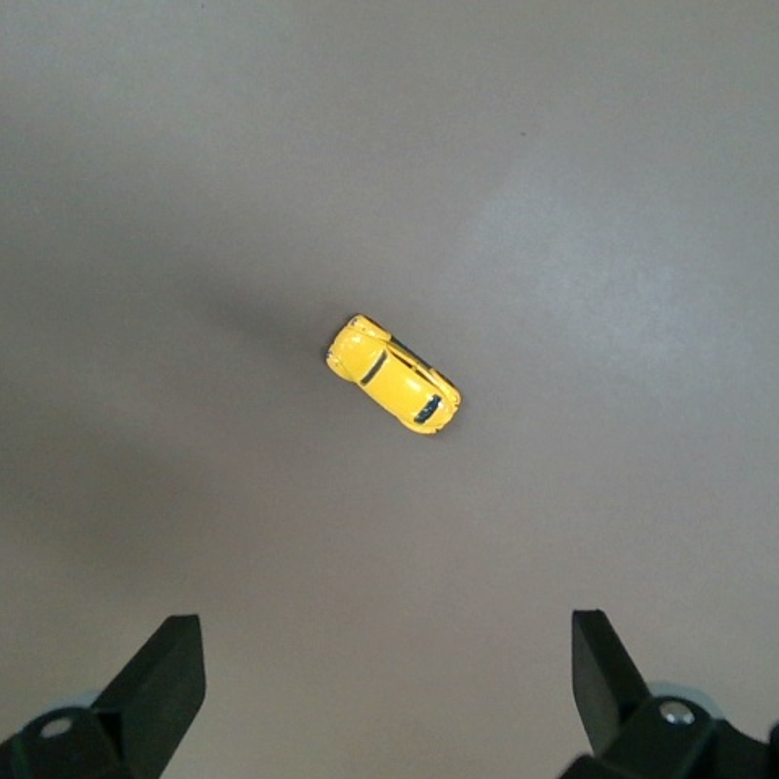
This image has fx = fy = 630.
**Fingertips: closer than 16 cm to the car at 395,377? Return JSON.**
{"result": false}

